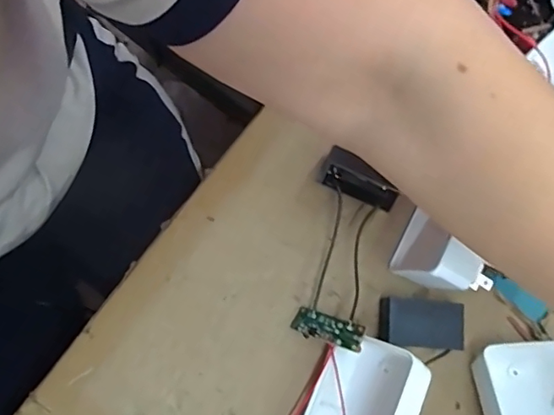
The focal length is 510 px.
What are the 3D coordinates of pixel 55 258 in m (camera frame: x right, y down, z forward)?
(-0.216, 0.050, 0.492)

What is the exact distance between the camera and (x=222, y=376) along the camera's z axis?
30.6 cm

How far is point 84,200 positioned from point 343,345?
0.317 metres

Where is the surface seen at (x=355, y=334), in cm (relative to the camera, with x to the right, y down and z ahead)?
(4.5, 7.2, 29.2)

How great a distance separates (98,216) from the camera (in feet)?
1.639

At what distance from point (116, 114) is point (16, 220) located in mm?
146

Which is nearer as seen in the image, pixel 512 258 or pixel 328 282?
pixel 512 258

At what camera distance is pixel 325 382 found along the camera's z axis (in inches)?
11.90

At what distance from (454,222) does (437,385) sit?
13.8 cm

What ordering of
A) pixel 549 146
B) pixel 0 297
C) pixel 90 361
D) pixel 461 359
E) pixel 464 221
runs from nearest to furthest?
1. pixel 549 146
2. pixel 464 221
3. pixel 90 361
4. pixel 461 359
5. pixel 0 297

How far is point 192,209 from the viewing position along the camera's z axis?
0.324 m

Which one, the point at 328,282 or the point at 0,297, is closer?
the point at 328,282

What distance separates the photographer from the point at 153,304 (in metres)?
0.309

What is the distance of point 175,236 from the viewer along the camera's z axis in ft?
1.047

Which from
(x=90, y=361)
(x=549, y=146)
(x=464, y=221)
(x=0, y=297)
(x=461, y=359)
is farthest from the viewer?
(x=0, y=297)

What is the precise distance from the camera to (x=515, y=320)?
33.5 centimetres

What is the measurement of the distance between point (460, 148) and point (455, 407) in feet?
0.630

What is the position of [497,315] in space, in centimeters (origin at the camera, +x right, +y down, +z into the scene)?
(14.4, 7.0, 33.5)

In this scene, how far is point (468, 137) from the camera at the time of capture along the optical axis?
0.650 ft

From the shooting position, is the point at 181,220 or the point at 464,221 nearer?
the point at 464,221

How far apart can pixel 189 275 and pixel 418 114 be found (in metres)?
0.178

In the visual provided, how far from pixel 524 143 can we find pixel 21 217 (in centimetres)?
35.4

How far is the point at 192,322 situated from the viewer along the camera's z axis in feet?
1.015
